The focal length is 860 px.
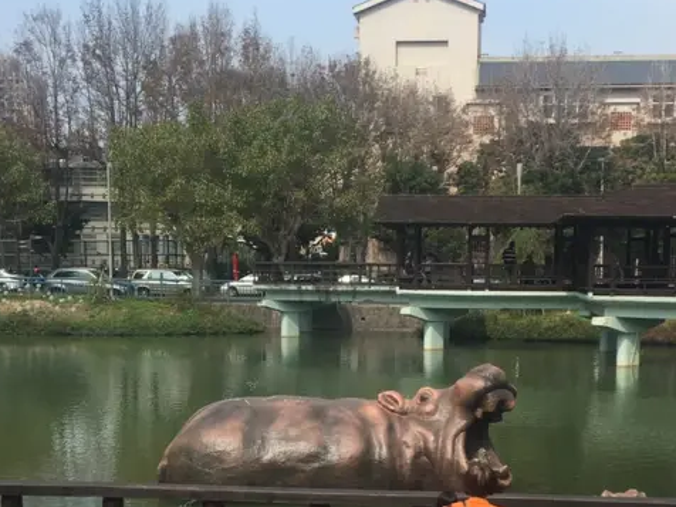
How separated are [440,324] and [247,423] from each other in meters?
19.1

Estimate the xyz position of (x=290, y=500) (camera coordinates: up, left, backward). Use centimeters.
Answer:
(-171, 33, -596)

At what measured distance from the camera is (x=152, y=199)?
1363 inches

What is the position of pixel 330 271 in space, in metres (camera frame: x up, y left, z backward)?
(-0.70, 0.30, -32.80)

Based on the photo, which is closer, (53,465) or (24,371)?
(53,465)

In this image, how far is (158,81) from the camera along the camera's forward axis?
1779 inches

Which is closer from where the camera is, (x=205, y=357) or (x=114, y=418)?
(x=114, y=418)

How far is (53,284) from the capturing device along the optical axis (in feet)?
127

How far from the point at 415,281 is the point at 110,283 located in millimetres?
14773

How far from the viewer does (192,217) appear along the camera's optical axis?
3443 cm

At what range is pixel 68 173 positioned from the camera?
4826 cm

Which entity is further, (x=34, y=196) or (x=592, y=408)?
(x=34, y=196)

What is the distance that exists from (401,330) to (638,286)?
1267cm

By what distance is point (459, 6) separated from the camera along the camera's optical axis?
5632 cm

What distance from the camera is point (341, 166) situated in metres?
36.3

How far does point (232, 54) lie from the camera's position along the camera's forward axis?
46102 mm

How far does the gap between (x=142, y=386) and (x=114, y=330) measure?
11.0 m

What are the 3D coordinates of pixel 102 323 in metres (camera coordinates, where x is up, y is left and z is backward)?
(-2.70, 9.13, -33.51)

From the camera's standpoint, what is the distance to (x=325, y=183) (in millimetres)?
36098

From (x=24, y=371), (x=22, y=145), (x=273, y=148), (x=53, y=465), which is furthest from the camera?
(x=22, y=145)

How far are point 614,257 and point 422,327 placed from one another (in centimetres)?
995

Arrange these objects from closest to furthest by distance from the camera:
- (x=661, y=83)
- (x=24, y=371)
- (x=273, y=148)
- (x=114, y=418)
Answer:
(x=114, y=418) < (x=24, y=371) < (x=273, y=148) < (x=661, y=83)

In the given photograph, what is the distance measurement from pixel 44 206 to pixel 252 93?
11715 millimetres
